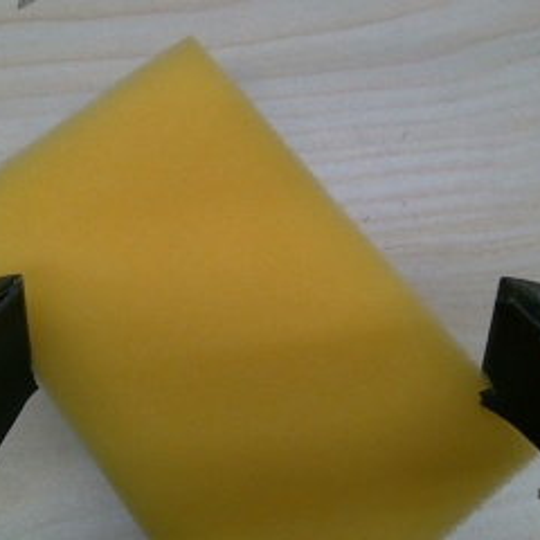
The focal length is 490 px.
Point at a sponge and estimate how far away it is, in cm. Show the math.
Pixel: (210, 304)
Endpoints: (88, 444), (370, 246)
Apparent span = √((370 - 88)² + (444 - 246)²) = 345 px
Physical span ≈ 6.6 cm
Depth = focal length · physical span / apparent span = 490 · 6.6 / 345 = 9.4 cm
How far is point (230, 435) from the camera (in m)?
0.09
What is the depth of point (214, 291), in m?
0.09
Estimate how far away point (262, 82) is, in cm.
14.7
